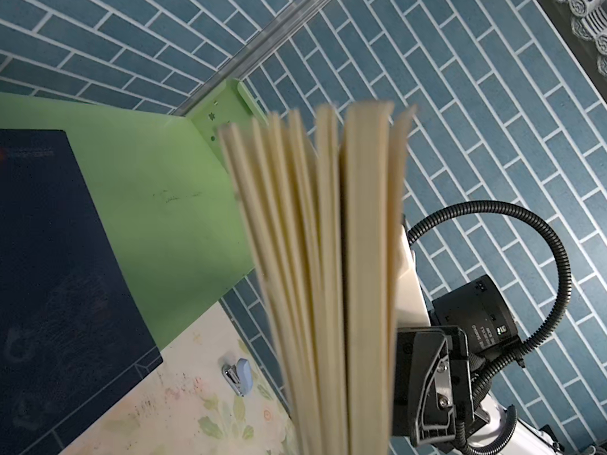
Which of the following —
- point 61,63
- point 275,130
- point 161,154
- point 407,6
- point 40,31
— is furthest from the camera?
point 407,6

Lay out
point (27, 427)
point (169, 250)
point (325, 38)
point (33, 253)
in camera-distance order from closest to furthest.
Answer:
1. point (27, 427)
2. point (33, 253)
3. point (169, 250)
4. point (325, 38)

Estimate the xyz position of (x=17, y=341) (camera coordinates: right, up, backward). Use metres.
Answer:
(-0.114, -0.043, -0.168)

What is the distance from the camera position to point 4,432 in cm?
15.1

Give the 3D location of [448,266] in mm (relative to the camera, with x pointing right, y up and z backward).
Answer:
(297, -76, -753)

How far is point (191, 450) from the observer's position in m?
0.588

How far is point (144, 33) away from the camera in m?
0.631

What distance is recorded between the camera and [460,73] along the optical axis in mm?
709

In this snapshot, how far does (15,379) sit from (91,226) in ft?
0.263

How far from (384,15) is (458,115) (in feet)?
0.785

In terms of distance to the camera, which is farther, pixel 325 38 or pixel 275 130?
pixel 325 38

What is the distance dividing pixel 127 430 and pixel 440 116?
0.701m

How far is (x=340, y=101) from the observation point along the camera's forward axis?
0.788m

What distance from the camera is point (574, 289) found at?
68.3cm

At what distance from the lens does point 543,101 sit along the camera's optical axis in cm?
66.6

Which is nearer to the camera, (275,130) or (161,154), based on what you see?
(275,130)

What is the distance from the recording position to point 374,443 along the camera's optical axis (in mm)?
63

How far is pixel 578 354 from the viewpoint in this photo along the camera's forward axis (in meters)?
0.694

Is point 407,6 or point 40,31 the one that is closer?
point 40,31

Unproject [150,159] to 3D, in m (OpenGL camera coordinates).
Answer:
(-0.144, 0.061, -0.385)

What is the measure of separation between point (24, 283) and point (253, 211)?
16.2cm

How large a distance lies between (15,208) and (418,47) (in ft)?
2.375

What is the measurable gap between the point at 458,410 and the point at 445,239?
1.779ft
